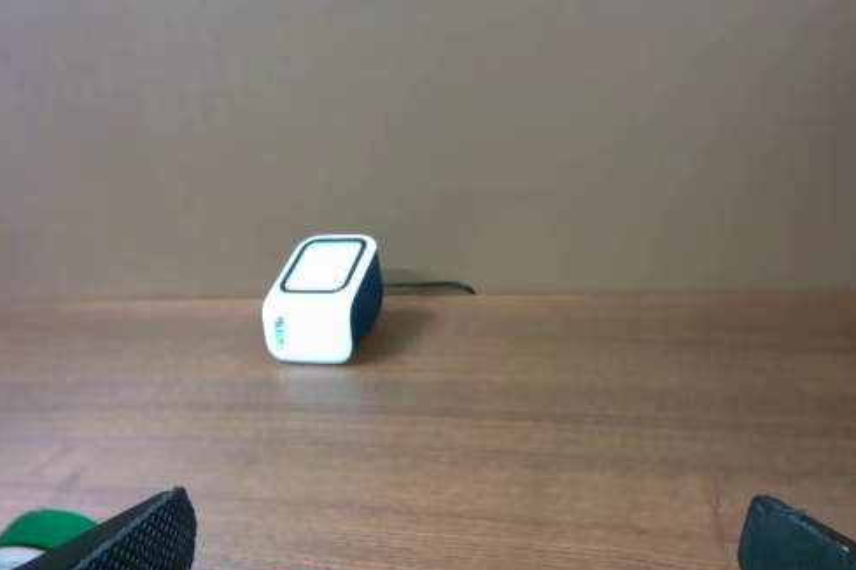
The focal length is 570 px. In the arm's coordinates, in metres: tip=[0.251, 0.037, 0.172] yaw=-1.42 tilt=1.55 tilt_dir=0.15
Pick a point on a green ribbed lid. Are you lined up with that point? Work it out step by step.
Green ribbed lid: pixel (42, 527)
Where the gripper would land if lowered vertically: below the picture
Error right in the picture: about -0.224 m
Error up in the picture: about 0.137 m
Picture right, in the arm's axes = (cos(yaw), sin(yaw)) = (cos(-1.42), sin(-1.42)) = (0.150, -0.989)
Picture up, in the arm's axes = (-sin(yaw), cos(yaw)) = (0.989, 0.150)
Move = error right * picture right + error up * picture up = -0.224 * (0.150, -0.989) + 0.137 * (0.989, 0.150) = (0.102, 0.242) m
Goal = tip + move = (0.251, 0.037) + (0.102, 0.242) = (0.353, 0.279) m
Distance to move = sqrt(0.102^2 + 0.242^2) = 0.263 m
Lined up (within 0.02 m)? 0.263 >= 0.02, so no
